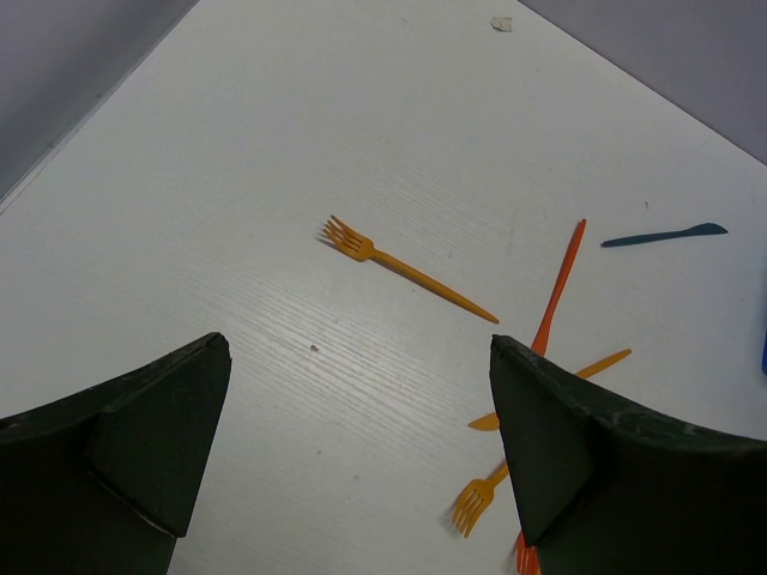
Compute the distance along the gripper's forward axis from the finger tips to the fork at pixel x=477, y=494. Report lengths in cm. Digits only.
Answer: 3.1
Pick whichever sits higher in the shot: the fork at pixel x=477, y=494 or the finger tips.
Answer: the finger tips
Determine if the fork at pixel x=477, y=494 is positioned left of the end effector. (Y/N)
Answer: N
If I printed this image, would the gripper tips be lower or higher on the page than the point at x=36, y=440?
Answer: higher
